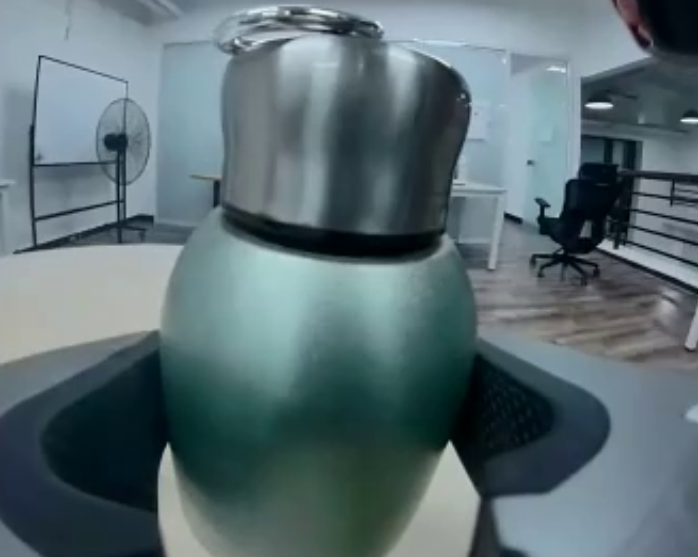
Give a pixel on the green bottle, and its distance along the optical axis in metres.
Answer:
312,355, 0.1 m
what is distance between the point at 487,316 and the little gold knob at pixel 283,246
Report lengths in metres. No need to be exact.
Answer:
This photo doesn't show any little gold knob.
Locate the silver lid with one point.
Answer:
340,137
